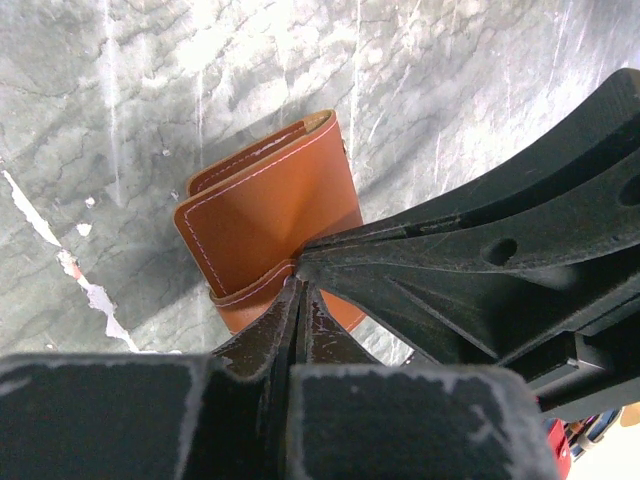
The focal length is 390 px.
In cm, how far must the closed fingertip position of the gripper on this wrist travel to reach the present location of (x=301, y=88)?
8.4

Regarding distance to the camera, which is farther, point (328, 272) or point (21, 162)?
point (328, 272)

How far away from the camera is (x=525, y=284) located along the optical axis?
12.3 centimetres

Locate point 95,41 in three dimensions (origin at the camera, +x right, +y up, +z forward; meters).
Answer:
(-0.064, 0.058, 0.111)

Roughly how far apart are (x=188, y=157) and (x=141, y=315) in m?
0.060

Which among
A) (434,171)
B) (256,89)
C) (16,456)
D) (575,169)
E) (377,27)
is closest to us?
(16,456)

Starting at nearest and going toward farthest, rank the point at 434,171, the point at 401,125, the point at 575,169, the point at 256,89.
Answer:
the point at 575,169
the point at 256,89
the point at 401,125
the point at 434,171

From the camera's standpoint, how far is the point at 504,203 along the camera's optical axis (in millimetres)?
115

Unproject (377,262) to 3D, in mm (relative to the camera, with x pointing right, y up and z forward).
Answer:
(20, -7, 135)

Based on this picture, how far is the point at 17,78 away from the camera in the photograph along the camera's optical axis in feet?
0.336

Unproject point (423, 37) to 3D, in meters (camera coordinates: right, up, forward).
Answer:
(0.054, 0.106, 0.202)

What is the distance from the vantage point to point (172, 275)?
14.7cm

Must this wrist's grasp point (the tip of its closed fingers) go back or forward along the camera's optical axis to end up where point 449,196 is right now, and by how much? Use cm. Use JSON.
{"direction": "back", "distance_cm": 1.8}

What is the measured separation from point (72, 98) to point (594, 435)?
804mm

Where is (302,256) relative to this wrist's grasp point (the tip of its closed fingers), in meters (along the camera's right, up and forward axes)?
(-0.008, 0.013, 0.003)

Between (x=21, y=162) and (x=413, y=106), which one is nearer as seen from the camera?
(x=21, y=162)

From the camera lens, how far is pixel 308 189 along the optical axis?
147mm

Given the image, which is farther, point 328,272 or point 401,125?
point 401,125

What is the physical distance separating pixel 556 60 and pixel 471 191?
273 millimetres

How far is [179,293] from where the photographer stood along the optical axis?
5.95 inches

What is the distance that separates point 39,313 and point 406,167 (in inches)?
7.21

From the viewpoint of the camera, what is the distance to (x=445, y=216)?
12.7 centimetres

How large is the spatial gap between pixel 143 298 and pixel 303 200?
0.225 ft

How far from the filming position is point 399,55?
19.4 cm

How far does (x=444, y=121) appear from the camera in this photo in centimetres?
23.5

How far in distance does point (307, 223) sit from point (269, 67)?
0.062 meters

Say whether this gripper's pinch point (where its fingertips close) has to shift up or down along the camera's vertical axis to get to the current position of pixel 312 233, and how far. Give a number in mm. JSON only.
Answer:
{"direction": "up", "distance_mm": 22}
